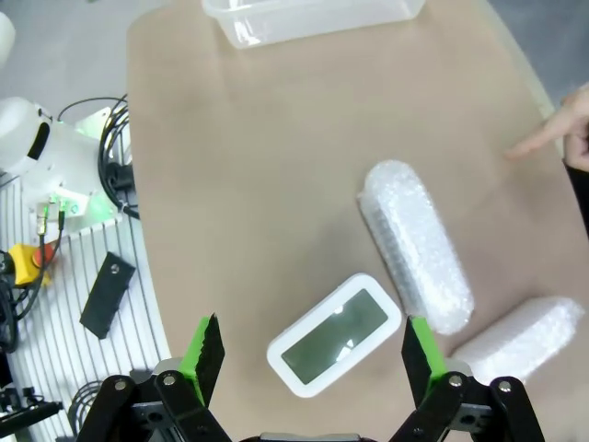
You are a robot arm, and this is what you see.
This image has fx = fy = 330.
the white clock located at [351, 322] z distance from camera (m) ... 0.32
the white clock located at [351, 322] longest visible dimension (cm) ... 13
